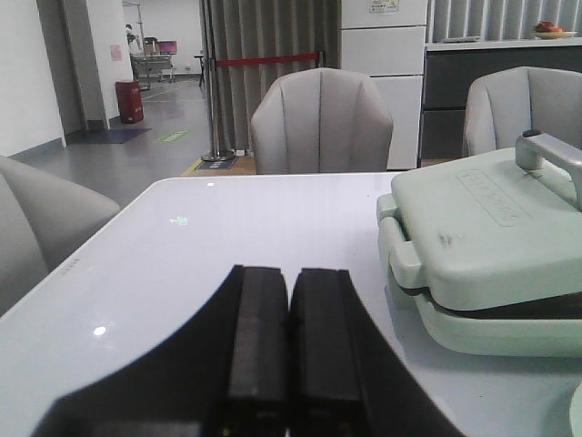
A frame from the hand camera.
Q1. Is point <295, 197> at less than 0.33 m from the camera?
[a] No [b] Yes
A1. a

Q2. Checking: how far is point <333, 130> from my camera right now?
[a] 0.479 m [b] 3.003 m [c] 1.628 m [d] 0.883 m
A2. c

